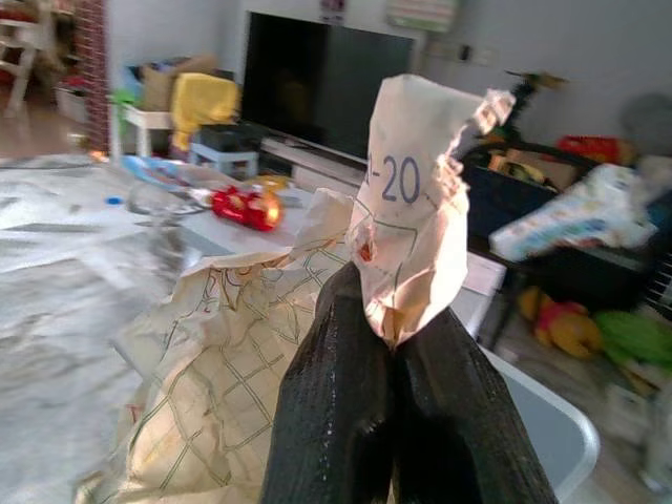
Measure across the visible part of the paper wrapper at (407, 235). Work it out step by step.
True size ≈ 3.9 cm
Endpoints: (380, 336), (448, 88)
Size in pixels = √((448 − 380)² + (336 − 88)²) = 257 px
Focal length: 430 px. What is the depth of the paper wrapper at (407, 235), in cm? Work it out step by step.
Depth = focal length × true size ÷ size in pixels = 430 × 3.9 ÷ 257 = 6.5 cm
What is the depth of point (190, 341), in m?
0.120
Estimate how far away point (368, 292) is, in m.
0.067
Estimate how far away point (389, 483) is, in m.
0.062
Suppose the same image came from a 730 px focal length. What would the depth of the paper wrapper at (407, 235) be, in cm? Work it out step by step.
Depth = focal length × true size ÷ size in pixels = 730 × 3.9 ÷ 257 = 11.1 cm
